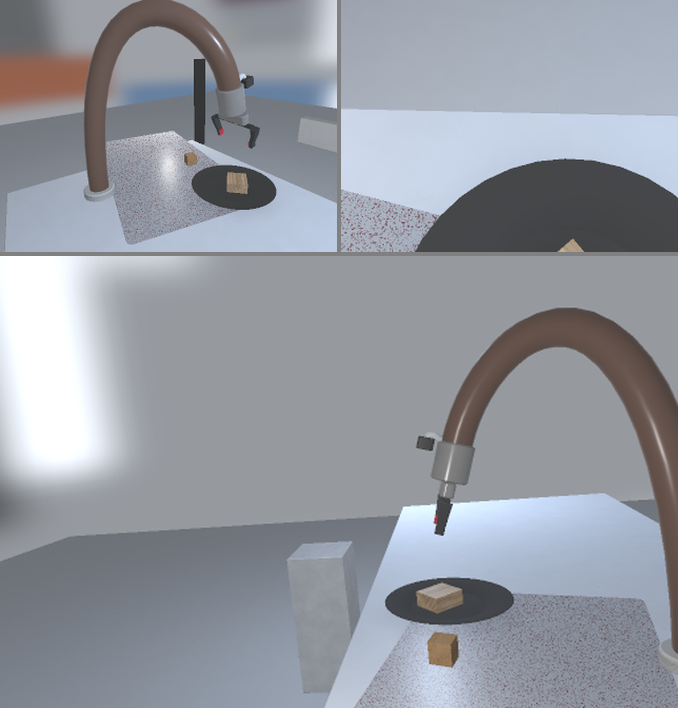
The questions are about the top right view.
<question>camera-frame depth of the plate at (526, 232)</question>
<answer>Somewhere near 291 millimetres.</answer>
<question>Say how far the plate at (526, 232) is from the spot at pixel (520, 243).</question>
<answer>~9 millimetres</answer>
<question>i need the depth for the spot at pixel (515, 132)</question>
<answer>It's roughly 332 millimetres from the lens.</answer>
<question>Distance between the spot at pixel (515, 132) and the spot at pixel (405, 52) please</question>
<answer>Just about 1029 millimetres.</answer>
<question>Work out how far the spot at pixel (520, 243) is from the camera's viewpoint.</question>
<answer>Maybe 290 millimetres.</answer>
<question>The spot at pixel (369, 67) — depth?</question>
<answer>I'd say 1283 millimetres.</answer>
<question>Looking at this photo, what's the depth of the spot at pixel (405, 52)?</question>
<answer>That's 1285 millimetres.</answer>
